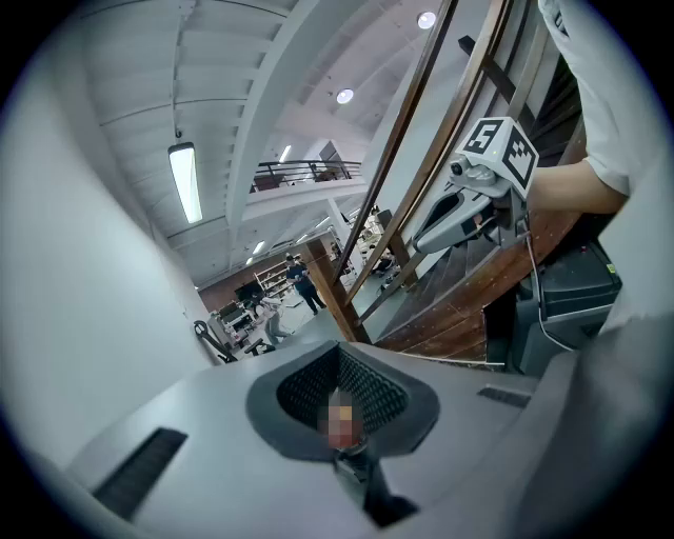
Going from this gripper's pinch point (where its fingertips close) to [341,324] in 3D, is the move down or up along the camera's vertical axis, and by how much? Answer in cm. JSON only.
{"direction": "down", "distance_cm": 46.9}

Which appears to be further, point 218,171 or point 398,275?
point 218,171

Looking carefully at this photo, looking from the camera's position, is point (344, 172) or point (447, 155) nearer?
point (447, 155)

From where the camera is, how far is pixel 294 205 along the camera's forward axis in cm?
338.0

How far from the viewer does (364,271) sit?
1008 millimetres

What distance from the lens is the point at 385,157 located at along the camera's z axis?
1.992ft

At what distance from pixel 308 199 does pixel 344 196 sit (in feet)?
4.565

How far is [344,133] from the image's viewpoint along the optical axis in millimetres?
5158

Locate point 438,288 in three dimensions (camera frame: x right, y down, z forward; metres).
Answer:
(0.730, 0.155, 1.020)

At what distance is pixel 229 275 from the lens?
5.412m

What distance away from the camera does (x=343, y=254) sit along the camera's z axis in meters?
1.060

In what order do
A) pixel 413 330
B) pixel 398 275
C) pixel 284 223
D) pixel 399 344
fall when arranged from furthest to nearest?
pixel 284 223, pixel 399 344, pixel 413 330, pixel 398 275

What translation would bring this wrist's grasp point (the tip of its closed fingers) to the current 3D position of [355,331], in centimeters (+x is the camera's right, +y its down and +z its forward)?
(16.4, 52.1, 125.9)

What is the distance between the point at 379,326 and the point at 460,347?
1.170 meters

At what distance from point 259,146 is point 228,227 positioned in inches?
74.13

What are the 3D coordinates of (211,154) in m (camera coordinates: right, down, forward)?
(-1.286, -1.168, 1.177)

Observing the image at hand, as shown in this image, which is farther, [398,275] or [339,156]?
[339,156]

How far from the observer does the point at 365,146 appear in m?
6.389

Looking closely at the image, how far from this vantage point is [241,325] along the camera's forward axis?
197.06 inches

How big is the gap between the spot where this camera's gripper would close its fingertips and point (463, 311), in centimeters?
97.9

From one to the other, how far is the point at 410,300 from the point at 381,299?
2.682 feet

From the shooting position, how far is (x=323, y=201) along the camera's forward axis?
407.3cm

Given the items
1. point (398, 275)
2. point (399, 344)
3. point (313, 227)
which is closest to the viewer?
point (398, 275)

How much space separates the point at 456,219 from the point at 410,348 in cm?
132.4

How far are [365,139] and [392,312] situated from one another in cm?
753.7

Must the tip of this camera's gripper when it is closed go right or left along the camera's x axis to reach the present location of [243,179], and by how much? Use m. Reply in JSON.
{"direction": "left", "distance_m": 1.114}

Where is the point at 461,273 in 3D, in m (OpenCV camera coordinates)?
(0.807, 0.037, 0.871)
